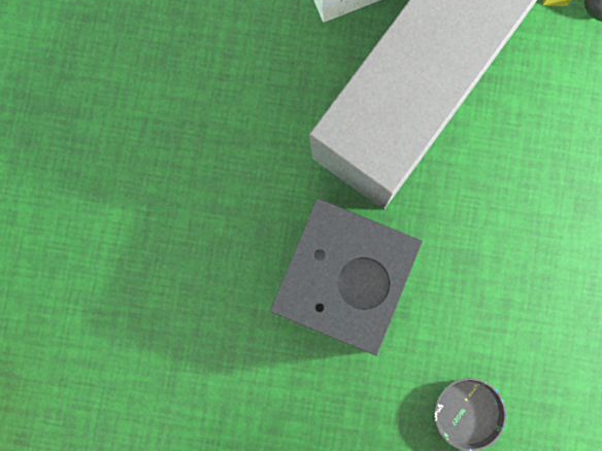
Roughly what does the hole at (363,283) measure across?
38 mm

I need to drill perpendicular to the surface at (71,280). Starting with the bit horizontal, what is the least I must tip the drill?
90 degrees

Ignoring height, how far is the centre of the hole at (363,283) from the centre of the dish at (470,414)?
130 mm

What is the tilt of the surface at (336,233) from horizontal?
0 degrees

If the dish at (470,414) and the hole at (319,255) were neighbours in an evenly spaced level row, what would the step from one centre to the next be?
167 mm

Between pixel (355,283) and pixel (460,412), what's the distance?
137 mm

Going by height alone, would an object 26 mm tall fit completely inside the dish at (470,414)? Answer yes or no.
no

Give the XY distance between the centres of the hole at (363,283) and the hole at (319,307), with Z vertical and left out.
37 mm

